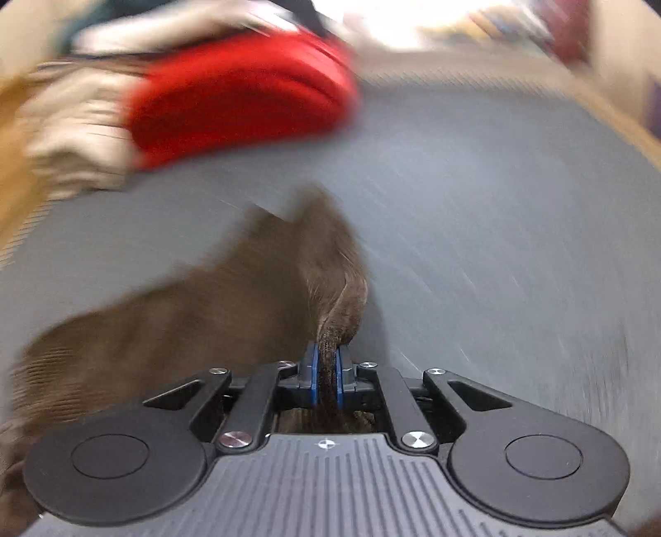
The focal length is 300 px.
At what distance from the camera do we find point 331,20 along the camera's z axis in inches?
23.11

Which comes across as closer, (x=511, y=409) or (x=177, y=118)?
(x=511, y=409)

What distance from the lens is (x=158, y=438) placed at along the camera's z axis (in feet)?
0.18

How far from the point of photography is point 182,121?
0.61 metres

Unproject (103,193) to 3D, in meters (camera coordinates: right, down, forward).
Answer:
(-0.678, -0.258, 0.733)

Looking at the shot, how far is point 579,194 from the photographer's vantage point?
364mm

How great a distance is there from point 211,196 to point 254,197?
3.91 inches

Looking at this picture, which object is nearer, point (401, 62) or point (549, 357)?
point (549, 357)

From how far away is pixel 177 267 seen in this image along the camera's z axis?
0.40m

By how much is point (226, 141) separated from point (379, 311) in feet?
1.91

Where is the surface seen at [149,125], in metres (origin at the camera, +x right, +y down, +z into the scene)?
(-0.444, -0.384, 0.614)

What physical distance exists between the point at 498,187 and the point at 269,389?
0.46m

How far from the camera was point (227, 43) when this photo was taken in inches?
21.64

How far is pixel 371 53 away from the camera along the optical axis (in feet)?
2.87

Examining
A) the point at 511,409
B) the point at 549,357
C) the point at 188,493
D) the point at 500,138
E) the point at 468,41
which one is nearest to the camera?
the point at 188,493

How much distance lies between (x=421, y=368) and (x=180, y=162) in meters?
0.76

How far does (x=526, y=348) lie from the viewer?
0.767ft
